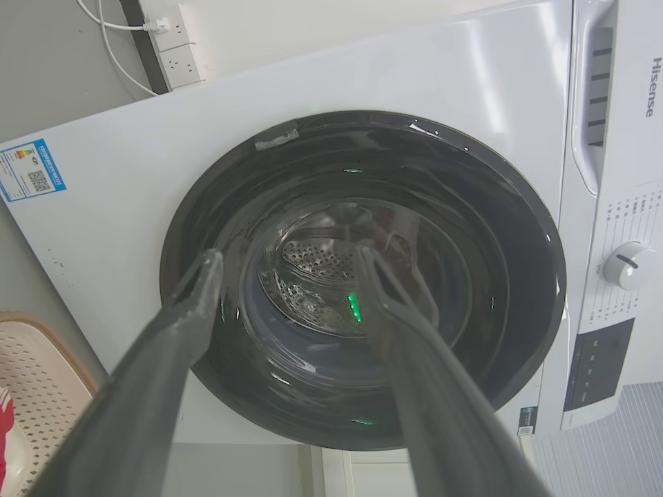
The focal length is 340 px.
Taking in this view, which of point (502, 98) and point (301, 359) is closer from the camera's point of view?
point (502, 98)

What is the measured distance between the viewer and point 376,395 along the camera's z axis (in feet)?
1.726

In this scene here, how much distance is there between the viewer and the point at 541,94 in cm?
35.6

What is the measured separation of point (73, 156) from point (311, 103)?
322mm

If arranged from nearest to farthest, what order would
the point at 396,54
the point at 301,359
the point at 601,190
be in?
the point at 396,54 → the point at 601,190 → the point at 301,359

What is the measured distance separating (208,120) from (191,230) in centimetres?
13.5

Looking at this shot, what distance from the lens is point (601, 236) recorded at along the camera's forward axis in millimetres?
453

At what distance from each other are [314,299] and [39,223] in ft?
1.411

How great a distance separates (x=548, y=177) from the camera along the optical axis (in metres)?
0.403

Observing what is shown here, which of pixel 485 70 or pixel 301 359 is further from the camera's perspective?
pixel 301 359

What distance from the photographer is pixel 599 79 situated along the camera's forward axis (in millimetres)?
355

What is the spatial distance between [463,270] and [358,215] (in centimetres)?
14.5

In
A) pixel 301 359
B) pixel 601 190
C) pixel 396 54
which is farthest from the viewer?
pixel 301 359

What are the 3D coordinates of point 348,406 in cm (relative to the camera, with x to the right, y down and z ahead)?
(2.5, 24.2, 52.9)

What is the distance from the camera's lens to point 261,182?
0.372 meters

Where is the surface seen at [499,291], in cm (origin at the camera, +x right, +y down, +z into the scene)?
(20.4, 5.2, 43.5)

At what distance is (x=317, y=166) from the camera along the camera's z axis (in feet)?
1.190

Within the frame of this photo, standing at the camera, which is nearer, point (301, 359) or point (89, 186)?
point (89, 186)

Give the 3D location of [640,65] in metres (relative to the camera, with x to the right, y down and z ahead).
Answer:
(0.309, -0.183, 0.345)

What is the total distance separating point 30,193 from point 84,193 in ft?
0.307

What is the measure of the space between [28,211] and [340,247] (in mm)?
463

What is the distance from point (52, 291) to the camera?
0.504 meters

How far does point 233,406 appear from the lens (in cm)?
51.2
